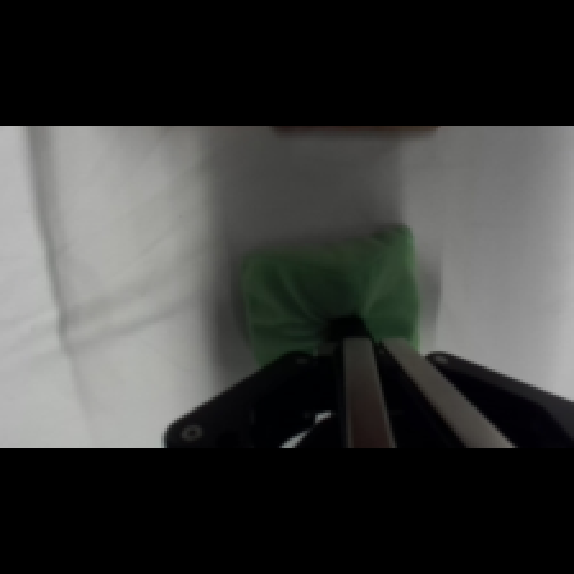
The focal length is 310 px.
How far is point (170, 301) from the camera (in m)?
0.178
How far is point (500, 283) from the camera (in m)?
0.190
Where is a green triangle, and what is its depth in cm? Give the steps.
Pixel: (331, 298)
Edges: (246, 305), (416, 285)
Apparent size = √((416 − 246)² + (305 − 285)²) = 171 px
Real size ≈ 9.6 cm
Depth = focal length × real size / apparent size = 310 × 9.6 / 171 = 17.4 cm
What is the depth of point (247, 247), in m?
0.174
